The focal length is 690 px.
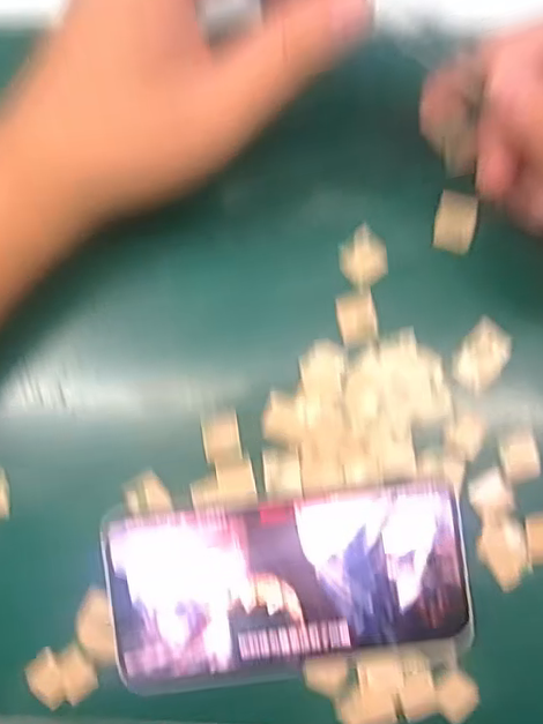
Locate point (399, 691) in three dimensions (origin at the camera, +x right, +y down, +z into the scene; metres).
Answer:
(0.053, 0.138, 0.282)

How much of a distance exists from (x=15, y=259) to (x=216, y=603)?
0.502ft

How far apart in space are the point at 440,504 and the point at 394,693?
8.2cm

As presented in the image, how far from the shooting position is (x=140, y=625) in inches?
10.66

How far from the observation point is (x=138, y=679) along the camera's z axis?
27.0 centimetres

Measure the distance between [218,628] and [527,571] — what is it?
0.428 ft

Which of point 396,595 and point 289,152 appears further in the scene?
point 289,152

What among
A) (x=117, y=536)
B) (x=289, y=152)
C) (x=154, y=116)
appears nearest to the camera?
(x=154, y=116)

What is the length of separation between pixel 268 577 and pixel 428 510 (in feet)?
0.230

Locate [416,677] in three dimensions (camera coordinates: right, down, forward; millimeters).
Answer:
(60, 132, 283)

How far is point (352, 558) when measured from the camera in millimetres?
279

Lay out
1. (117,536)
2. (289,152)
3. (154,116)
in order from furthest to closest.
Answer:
(289,152) > (117,536) > (154,116)

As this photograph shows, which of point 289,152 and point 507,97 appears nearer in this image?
point 507,97

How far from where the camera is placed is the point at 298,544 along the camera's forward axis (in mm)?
279

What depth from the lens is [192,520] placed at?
277mm

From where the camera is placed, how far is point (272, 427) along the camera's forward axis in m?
0.290

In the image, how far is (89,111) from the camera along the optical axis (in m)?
0.220

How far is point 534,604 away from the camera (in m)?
0.289

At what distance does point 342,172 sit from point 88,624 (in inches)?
10.19

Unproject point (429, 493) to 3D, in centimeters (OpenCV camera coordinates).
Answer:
(6.3, 5.4, 28.2)

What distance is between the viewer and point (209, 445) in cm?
28.7

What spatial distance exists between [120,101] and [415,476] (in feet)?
0.591

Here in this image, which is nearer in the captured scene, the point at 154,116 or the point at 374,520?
the point at 154,116
